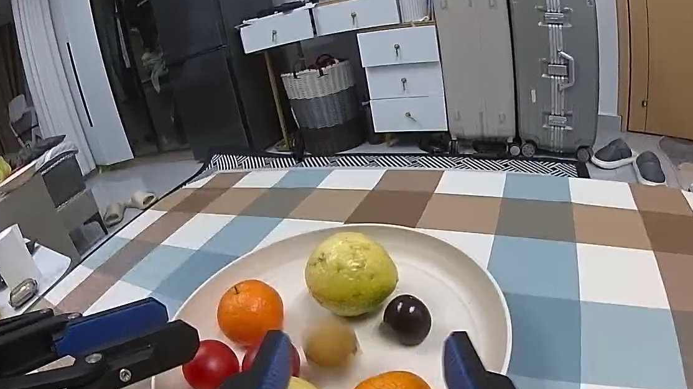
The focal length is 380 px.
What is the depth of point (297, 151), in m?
2.069
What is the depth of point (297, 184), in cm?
44.3
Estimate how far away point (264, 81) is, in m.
2.154
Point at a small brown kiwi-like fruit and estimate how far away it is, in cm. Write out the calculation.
Pixel: (330, 345)
Edge pixels: (303, 343), (357, 343)
Apparent span = 357 - 303 = 54 px
Real span ≈ 2.8 cm
Depth = focal length · real span / apparent span = 380 · 2.8 / 54 = 19.7 cm
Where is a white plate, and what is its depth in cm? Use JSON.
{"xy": [461, 294], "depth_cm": 22.5}
